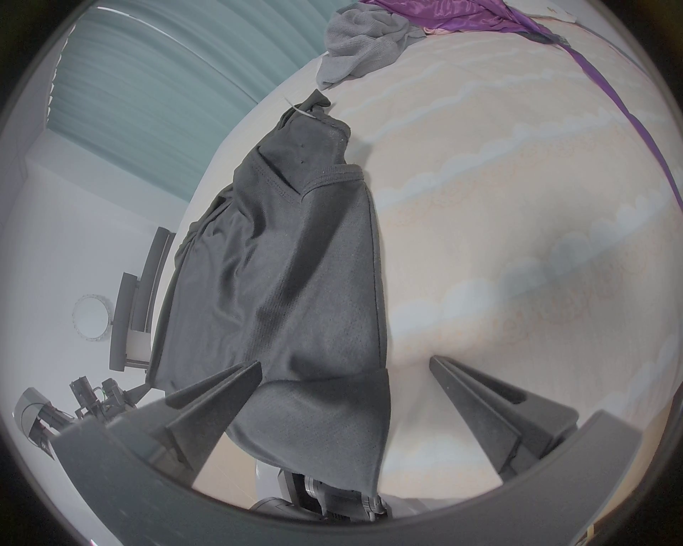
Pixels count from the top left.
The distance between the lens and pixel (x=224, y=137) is 1.276 m.
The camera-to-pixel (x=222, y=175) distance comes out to 0.423 m.
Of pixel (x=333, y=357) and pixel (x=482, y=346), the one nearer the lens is pixel (x=482, y=346).
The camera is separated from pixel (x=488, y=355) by 0.063 m.
